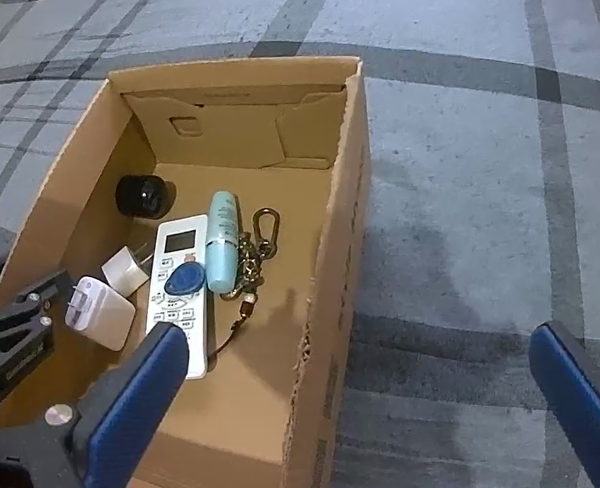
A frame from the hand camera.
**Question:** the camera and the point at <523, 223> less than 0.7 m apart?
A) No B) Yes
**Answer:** B)

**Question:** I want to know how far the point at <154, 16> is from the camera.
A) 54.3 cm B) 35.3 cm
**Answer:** A)

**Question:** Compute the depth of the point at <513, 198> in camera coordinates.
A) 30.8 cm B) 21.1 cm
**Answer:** A)

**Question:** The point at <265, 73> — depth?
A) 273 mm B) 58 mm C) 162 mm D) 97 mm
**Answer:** A)

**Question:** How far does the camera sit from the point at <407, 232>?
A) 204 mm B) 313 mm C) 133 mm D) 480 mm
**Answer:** B)

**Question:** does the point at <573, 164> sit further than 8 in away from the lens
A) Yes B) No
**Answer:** A)

